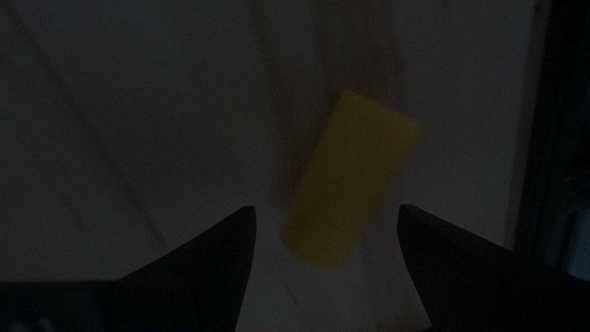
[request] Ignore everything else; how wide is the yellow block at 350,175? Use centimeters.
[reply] Approximately 2.8 cm.
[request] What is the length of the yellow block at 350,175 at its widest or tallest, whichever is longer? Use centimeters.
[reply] Around 5.9 cm long.
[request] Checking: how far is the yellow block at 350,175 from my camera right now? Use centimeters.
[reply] 9.9 cm.
